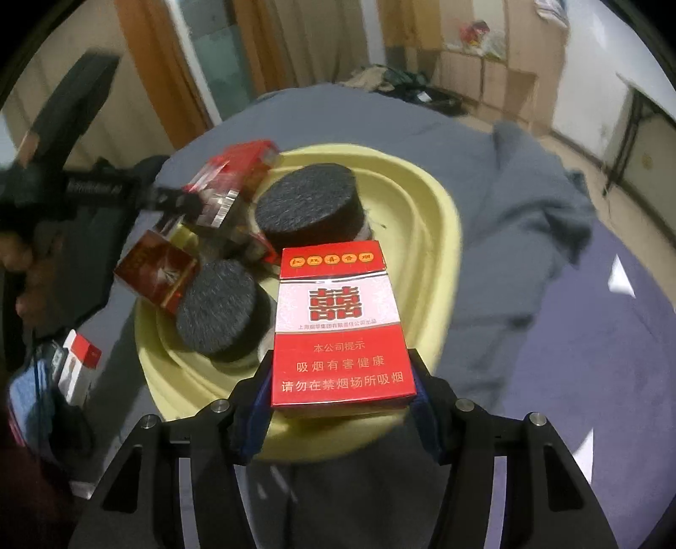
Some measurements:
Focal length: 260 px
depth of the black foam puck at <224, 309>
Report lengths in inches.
Approximately 6.1 in
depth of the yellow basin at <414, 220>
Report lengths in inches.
Approximately 7.3 in
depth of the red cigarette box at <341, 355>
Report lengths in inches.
Approximately 4.0 in
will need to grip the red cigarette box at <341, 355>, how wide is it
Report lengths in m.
Approximately 0.054 m
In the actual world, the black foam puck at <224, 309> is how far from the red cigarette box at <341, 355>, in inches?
Approximately 3.7 in
